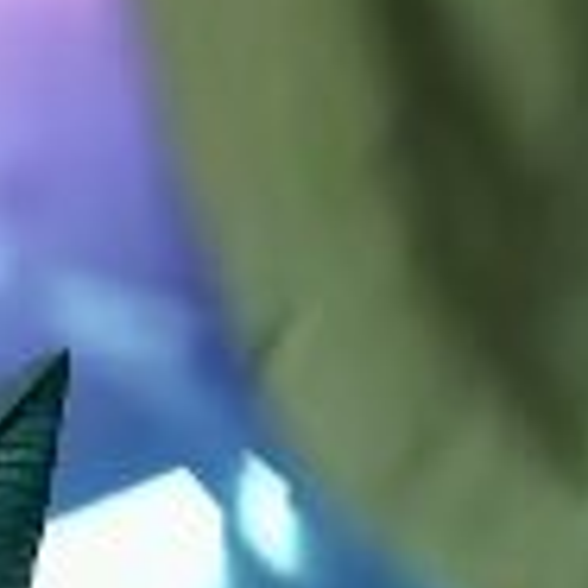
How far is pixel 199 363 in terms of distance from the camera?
38.3 centimetres

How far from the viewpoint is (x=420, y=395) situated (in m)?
0.434

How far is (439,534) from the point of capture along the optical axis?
1.527 feet

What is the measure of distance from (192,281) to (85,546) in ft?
0.241

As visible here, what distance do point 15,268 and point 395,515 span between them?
0.520 ft

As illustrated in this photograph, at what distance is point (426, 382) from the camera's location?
434 millimetres

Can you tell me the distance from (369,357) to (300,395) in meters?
0.023

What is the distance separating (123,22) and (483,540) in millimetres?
225

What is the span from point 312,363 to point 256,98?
0.269 ft

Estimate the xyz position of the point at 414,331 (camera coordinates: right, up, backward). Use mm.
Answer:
(33, -10, -422)

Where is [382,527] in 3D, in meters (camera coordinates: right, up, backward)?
(0.026, -0.068, -0.449)

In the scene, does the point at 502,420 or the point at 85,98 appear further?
the point at 502,420

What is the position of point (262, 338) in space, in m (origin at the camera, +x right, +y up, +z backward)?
(-0.008, -0.011, -0.391)

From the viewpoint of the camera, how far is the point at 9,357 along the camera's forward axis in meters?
0.350

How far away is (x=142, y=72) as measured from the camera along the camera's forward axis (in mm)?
336

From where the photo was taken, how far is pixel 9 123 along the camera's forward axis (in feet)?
1.063

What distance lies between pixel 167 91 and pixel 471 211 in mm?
108

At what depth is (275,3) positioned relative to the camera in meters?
0.347

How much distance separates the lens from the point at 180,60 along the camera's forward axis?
0.340 meters
